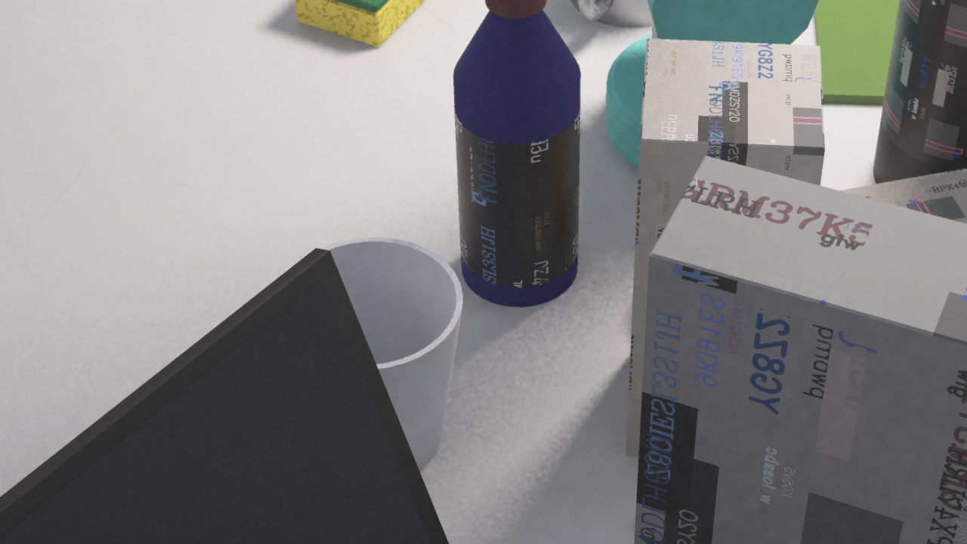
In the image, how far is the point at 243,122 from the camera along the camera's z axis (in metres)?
1.11

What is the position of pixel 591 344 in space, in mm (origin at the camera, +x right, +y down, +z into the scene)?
(57, 38, 971)

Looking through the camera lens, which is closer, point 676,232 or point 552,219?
point 676,232

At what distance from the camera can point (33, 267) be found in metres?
1.02

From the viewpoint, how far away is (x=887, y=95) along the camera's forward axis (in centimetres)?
102.1

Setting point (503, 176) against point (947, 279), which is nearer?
point (947, 279)

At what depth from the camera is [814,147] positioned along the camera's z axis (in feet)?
2.52

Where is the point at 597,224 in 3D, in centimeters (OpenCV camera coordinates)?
(6.4, -2.7, 103.9)

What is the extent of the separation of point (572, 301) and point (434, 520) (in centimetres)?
24.6

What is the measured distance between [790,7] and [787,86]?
200mm

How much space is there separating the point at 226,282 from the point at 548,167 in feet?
0.66

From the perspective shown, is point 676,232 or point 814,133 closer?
point 676,232

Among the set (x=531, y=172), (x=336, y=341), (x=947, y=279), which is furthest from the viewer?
(x=531, y=172)

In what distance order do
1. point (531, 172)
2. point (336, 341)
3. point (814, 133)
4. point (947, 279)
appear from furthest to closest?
point (531, 172), point (814, 133), point (336, 341), point (947, 279)

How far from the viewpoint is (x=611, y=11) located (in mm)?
1169

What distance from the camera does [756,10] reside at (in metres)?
0.98

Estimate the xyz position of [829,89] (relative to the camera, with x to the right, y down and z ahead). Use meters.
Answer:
(0.209, -0.110, 1.112)

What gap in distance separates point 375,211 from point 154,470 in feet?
1.32

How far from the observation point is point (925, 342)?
56.8 cm

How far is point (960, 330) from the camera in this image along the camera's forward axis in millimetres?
565

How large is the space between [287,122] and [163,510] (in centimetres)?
47.5

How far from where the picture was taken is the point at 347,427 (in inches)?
28.82

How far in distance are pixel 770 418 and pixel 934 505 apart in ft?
0.20
